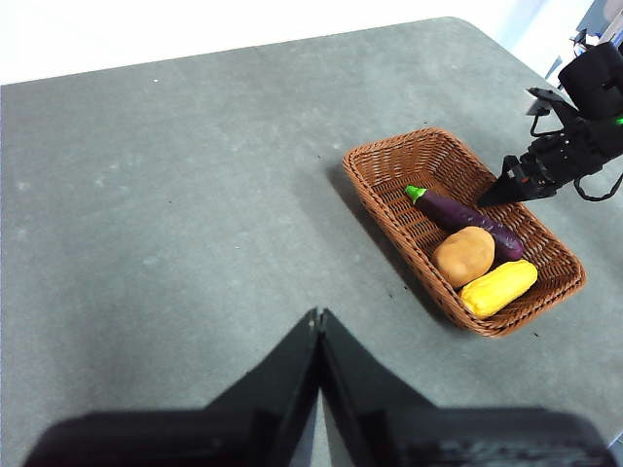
[request] Mirror this picture across its vertical midline: is the purple eggplant seen at (453,216) now left or right of centre?
[reply] left
[request] A horizontal line sweeps up the photo from the bottom edge. Which of the purple eggplant seen at (453,216) or the yellow corn cob seen at (488,294) does it touch first?
[reply] the yellow corn cob
[request] To centre the potato seen at (463,257) in a zoomed-in view, which direction should the image itself be dragged, right or left?
[reply] left
